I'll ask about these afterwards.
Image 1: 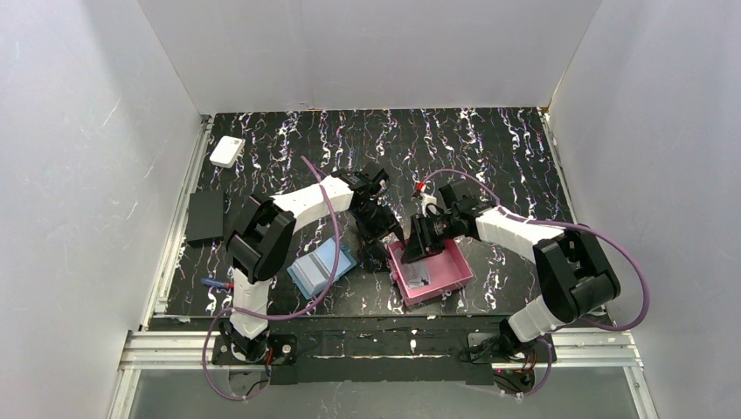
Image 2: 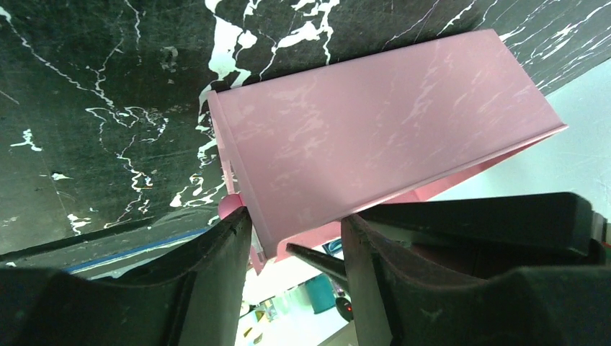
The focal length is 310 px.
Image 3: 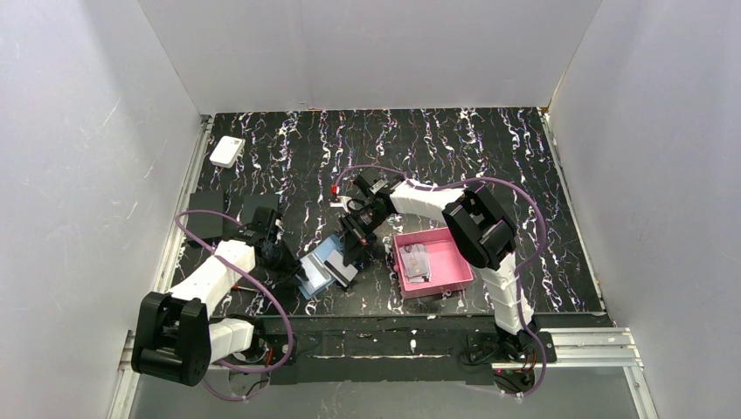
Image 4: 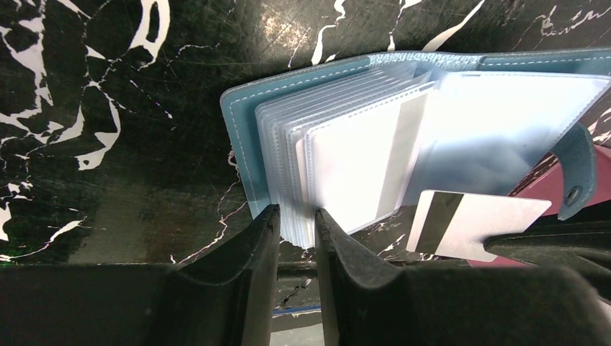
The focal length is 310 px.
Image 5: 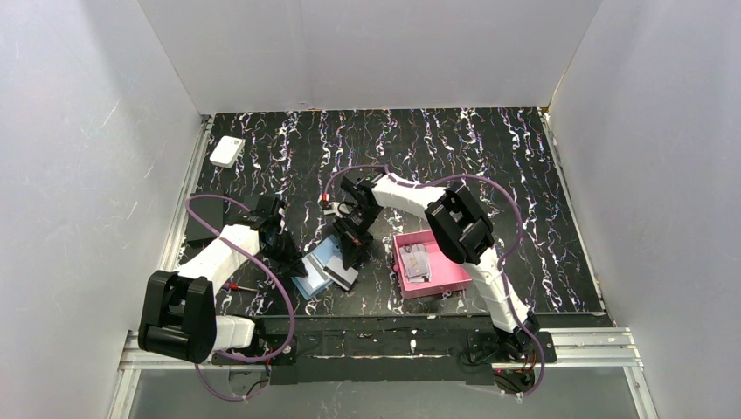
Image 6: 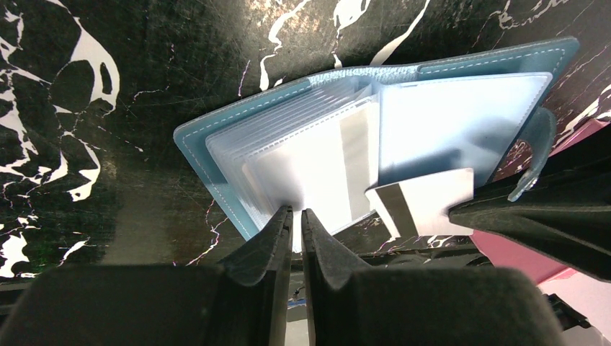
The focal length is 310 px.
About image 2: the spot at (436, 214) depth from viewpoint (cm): 14.5
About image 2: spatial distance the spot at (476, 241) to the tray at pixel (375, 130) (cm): 6.5
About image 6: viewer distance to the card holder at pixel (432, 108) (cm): 12.8
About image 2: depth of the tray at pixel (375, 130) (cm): 14.4
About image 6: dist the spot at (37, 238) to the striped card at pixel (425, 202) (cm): 19.9
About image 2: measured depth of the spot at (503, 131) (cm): 15.7
